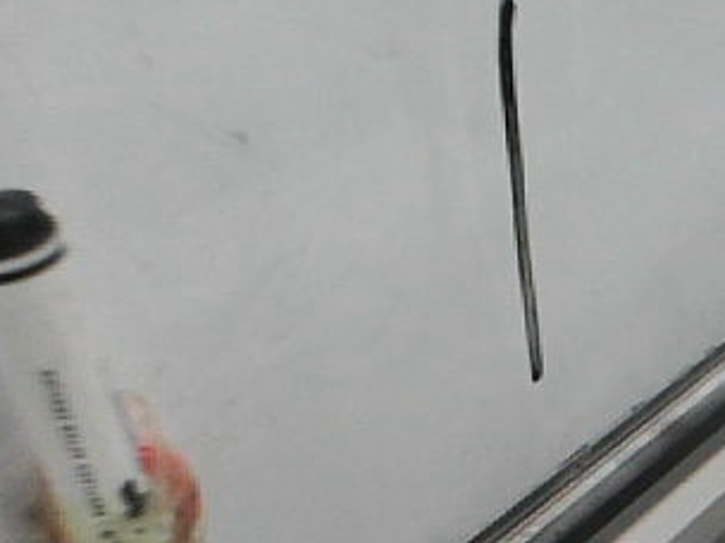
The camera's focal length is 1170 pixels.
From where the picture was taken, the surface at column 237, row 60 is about 211 mm away.
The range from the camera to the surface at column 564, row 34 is 262 mm.
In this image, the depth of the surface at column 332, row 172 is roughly 232 mm.
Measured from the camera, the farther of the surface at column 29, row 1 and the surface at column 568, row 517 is the surface at column 568, row 517.
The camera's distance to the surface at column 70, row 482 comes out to 195 mm.
